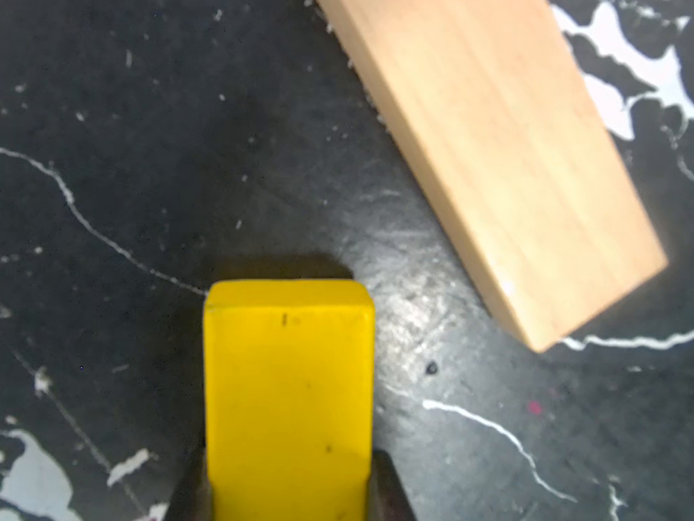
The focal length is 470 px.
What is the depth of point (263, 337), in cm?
7.8
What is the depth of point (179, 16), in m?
0.085
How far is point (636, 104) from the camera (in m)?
0.095
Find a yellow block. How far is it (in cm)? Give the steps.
Location: (287, 334)
Endpoints: (207, 460), (369, 460)
Size in the image = 369 - 207 = 162 px
True size ≈ 2.8 cm
Distance from the camera = focal length × true size / size in the image = 470 × 2.8 / 162 = 8.1 cm
